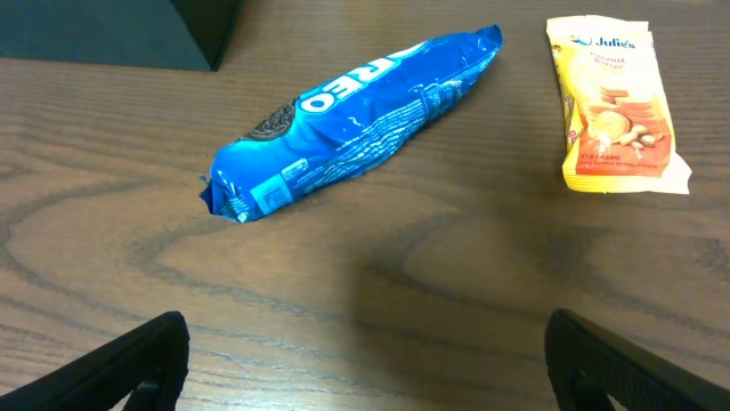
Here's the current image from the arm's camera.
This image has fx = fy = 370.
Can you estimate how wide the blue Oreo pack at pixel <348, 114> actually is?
5.2 centimeters

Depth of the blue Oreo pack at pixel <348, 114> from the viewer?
19.4 centimeters

